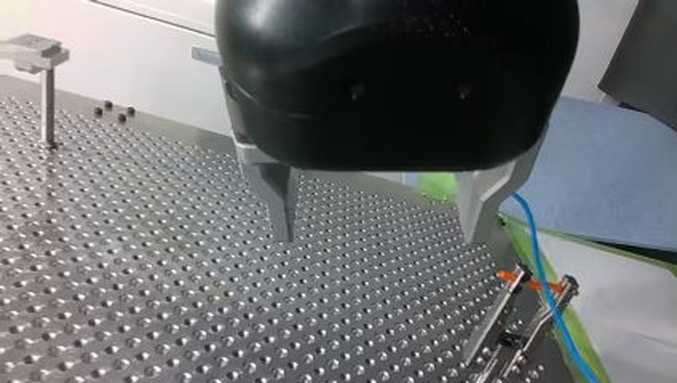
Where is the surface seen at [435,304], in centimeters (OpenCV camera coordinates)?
(8.9, 9.5, 47.2)

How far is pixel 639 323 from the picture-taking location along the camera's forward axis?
577mm

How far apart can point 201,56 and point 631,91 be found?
103.8 centimetres

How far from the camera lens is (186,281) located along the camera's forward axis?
1.304ft

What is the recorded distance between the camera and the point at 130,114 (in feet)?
2.122

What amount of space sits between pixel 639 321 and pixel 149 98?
103.8 centimetres

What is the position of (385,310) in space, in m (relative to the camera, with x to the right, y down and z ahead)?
(0.038, 0.094, 0.441)

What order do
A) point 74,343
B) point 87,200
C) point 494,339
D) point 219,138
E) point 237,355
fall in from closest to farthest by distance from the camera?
1. point 494,339
2. point 74,343
3. point 237,355
4. point 87,200
5. point 219,138

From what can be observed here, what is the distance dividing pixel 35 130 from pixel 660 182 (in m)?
1.002

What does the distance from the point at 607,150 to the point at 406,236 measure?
0.617 metres

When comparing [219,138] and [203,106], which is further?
[203,106]

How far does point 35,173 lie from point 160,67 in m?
0.680

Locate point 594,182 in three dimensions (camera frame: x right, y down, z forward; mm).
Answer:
(449, -43, 873)

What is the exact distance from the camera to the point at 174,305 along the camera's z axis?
1.219 ft

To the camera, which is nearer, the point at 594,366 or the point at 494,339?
the point at 494,339

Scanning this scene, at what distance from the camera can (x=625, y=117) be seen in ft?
3.615

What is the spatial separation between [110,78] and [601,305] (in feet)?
3.467

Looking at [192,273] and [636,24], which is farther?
[636,24]

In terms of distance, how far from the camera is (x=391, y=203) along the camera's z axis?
0.643m

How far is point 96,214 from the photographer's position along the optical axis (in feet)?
1.444

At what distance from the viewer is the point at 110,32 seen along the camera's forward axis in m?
1.046

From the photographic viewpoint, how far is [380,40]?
0.071 metres

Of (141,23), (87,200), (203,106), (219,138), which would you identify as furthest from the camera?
(203,106)
